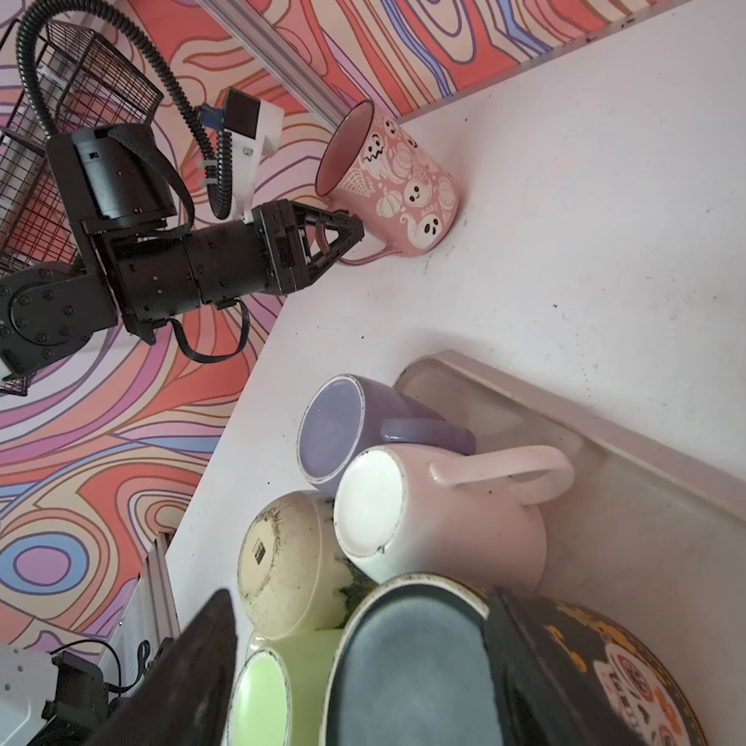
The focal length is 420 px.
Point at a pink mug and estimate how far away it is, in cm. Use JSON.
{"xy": [379, 179], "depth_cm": 35.6}
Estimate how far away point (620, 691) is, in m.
0.138
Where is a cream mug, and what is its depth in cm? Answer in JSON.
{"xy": [433, 508], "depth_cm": 19.2}
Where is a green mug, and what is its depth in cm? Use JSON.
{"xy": [275, 710], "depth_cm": 20.2}
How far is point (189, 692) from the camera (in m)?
0.068
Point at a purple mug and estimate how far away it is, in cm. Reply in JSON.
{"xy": [359, 415], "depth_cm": 26.6}
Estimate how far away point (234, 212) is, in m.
0.360
